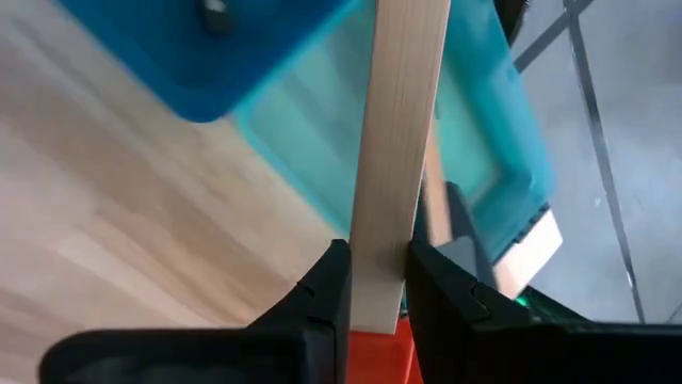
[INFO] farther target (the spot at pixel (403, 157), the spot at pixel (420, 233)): The spot at pixel (420, 233)
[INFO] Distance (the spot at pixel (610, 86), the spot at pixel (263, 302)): 234.9 centimeters
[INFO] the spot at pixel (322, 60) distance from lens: 26.1 centimeters
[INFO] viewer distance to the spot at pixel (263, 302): 30.2 centimeters
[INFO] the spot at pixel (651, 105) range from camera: 220.6 centimeters
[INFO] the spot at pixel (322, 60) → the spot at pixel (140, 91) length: 12.6 centimeters
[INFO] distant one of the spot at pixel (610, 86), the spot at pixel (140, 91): The spot at pixel (610, 86)
